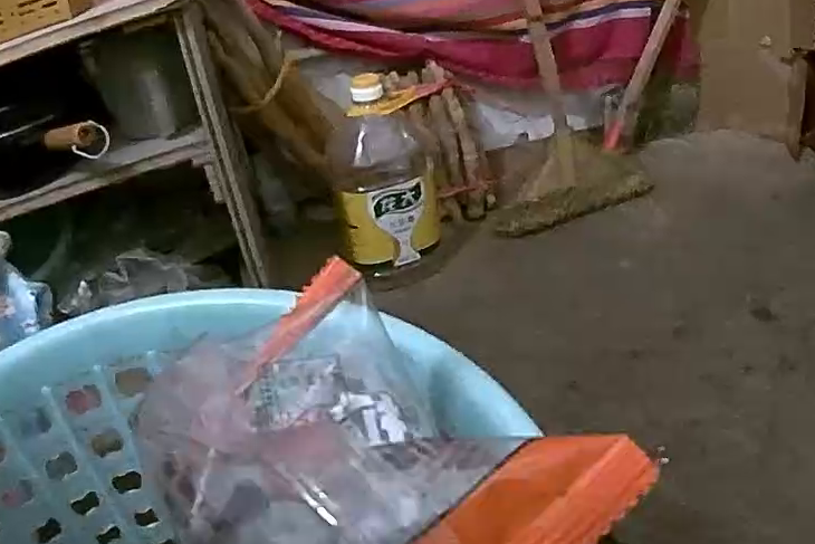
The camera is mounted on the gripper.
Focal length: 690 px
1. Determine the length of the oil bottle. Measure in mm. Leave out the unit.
318
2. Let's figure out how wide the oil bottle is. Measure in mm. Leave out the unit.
155
